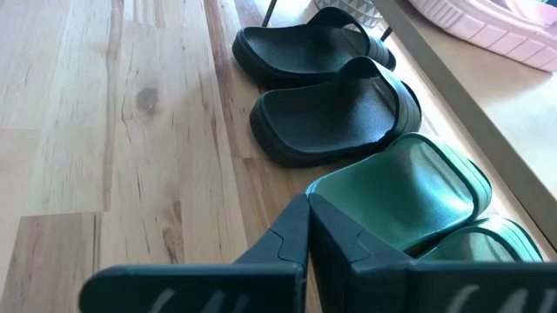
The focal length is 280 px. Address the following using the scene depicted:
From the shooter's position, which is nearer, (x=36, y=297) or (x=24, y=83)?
(x=36, y=297)

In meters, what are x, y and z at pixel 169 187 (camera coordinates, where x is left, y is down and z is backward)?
(0.085, 0.022, -0.211)

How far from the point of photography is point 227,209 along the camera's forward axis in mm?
220

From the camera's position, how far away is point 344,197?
0.810 ft

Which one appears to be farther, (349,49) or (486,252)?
(349,49)

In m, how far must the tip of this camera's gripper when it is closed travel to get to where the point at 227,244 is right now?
0.12

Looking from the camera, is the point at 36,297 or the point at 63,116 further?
the point at 63,116

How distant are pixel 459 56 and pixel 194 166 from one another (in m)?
0.20

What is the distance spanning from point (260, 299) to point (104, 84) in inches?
10.31

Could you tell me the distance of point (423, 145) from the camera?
1.073ft

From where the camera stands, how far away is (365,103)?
33.9cm

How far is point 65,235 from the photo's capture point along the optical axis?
0.550 ft

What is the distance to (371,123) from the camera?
1.044 feet

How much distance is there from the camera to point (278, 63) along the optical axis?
31.1 cm

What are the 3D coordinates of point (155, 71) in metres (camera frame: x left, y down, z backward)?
(0.121, -0.081, -0.266)

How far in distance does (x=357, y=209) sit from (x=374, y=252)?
19.3 centimetres

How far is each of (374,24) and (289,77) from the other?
0.957 ft

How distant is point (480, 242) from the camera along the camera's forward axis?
236 millimetres

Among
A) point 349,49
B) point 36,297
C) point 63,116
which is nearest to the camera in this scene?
point 36,297

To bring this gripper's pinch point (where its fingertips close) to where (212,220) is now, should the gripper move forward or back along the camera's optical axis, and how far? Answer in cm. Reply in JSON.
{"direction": "forward", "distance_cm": 10.1}

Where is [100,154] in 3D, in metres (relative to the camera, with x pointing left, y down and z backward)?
(0.132, -0.002, -0.203)

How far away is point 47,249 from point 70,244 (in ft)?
0.04

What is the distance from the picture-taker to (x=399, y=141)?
0.29m

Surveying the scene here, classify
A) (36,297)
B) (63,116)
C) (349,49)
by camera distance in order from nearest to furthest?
(36,297), (63,116), (349,49)

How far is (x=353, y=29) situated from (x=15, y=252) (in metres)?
0.46

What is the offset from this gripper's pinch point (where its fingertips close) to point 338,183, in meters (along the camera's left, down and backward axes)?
(-0.038, 0.005, -0.139)

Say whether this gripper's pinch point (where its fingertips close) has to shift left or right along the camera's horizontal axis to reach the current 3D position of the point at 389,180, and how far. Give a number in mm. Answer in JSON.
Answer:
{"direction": "right", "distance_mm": 95}
